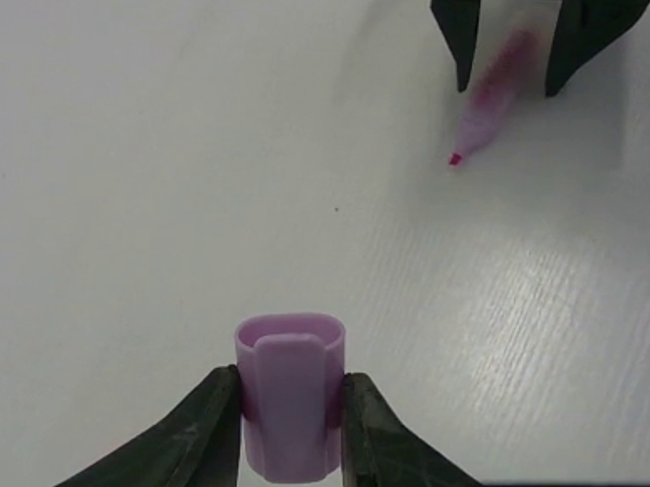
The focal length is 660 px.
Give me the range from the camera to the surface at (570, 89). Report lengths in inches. 14.3 in from the camera.
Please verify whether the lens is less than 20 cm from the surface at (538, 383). No
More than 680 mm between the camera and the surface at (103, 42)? No
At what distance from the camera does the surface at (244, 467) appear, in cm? 33.4 cm, roughly.
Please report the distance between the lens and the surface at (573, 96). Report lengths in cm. It's roughly 36.1 cm from the lens.
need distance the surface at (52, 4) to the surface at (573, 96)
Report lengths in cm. Approximately 38.7 cm.
